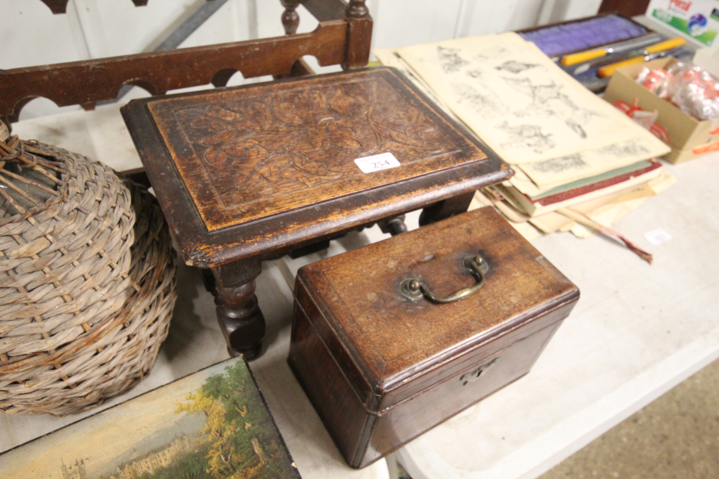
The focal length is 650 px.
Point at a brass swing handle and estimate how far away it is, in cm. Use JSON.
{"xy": [425, 291], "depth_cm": 60.2}
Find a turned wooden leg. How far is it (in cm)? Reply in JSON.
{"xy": [239, 307], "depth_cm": 65.1}
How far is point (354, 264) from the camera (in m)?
0.62
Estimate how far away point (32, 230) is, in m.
0.52
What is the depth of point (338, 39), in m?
0.80
